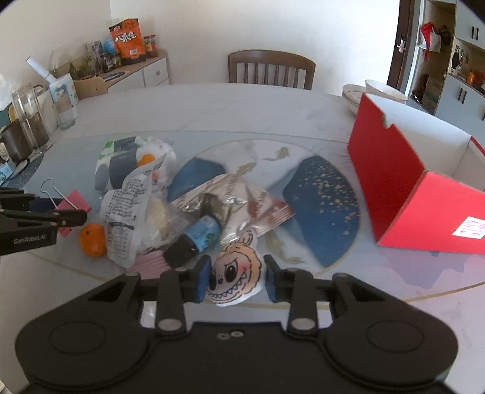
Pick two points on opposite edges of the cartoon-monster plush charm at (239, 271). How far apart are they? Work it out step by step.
Actual size ≈ 3.8 cm
Opposite edges: (208, 297), (260, 254)
Size in pixels = √((260 − 208)² + (297 − 254)²) = 67 px
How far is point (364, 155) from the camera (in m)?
0.273
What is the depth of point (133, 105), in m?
0.498
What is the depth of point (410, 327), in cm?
4.5
